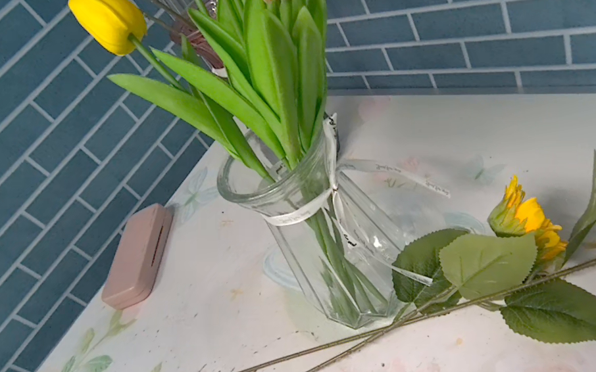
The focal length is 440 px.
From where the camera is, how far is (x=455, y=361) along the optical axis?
34.6 cm

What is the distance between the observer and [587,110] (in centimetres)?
44.2

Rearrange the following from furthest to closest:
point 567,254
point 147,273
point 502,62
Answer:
point 147,273 > point 502,62 > point 567,254

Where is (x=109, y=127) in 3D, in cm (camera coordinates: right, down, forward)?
(-29.2, -7.7, 79.7)

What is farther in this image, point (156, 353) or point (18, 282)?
point (18, 282)

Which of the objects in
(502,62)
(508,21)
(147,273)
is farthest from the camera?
(147,273)

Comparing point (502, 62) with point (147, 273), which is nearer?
point (502, 62)

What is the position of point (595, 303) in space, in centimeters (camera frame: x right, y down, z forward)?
(23.5, 8.5, 31.0)

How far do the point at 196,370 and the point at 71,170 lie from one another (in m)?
0.402

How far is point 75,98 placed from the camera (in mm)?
767

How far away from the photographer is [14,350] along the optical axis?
0.735m

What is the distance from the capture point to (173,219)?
29.83 inches

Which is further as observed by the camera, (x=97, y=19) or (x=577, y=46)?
(x=577, y=46)

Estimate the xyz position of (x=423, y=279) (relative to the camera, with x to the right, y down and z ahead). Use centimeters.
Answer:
(10.5, 7.3, 35.1)

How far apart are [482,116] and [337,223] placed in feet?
0.890

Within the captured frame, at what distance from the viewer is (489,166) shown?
0.466 meters

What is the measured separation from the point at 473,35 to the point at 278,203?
0.345m

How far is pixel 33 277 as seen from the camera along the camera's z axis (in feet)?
2.443

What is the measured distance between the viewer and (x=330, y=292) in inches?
15.27

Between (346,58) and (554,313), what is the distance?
1.595 feet

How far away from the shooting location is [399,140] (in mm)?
579

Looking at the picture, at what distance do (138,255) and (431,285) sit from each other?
1.510 feet

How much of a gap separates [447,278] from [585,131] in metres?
0.214
